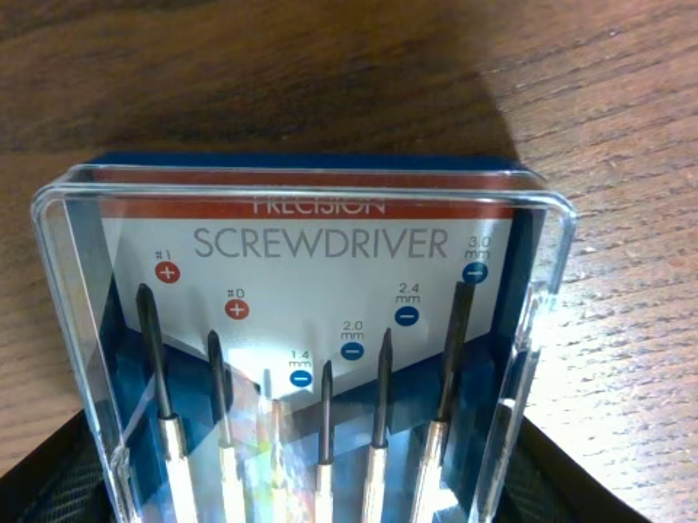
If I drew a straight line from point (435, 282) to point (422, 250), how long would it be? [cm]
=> 0.6 centimetres
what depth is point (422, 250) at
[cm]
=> 7.2 centimetres
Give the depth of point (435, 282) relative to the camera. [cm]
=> 7.4 centimetres
